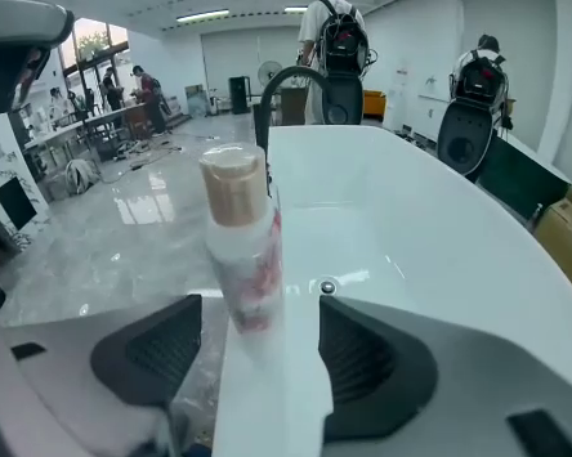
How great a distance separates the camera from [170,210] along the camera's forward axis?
137.4 centimetres

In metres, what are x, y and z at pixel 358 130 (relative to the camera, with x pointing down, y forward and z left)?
(-0.551, 1.025, -0.437)

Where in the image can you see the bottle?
(241, 240)

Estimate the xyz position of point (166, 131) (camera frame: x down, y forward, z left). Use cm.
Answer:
(-223.6, 363.7, 275.1)

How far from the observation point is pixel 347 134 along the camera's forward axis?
103.2 centimetres

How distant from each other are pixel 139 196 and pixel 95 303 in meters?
1.158

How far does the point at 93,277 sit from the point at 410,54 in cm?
527.8

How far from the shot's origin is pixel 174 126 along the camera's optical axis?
406.1 centimetres

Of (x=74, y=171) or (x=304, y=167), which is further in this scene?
(x=74, y=171)

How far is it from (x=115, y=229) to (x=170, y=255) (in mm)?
653

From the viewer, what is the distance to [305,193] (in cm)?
114.9

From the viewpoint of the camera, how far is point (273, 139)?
1.019 metres

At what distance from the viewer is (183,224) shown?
4.093 feet

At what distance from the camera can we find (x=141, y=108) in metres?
2.965

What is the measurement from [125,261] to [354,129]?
62.74 inches

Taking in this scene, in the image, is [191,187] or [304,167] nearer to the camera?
[304,167]

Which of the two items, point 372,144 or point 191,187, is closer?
point 372,144

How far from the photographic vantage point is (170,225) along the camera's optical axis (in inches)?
48.44
